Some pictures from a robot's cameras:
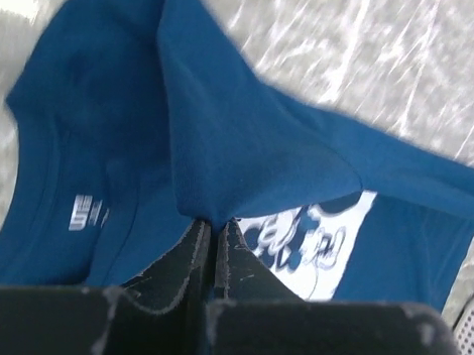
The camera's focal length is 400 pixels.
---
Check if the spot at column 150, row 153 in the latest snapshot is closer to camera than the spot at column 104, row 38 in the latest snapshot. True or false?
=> False
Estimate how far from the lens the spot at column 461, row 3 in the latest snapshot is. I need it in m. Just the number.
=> 0.422
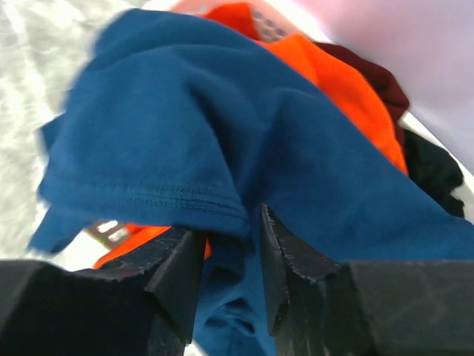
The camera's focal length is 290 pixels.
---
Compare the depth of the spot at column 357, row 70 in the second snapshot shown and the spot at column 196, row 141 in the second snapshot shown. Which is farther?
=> spot at column 357, row 70 in the second snapshot shown
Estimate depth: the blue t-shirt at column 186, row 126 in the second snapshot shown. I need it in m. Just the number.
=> 0.120
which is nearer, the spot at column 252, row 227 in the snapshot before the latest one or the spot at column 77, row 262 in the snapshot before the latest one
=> spot at column 77, row 262 in the snapshot before the latest one
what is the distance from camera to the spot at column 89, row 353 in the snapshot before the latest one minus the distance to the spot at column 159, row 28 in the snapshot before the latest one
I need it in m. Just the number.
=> -0.233
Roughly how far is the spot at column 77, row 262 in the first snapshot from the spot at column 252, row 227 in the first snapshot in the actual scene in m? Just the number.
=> 0.154
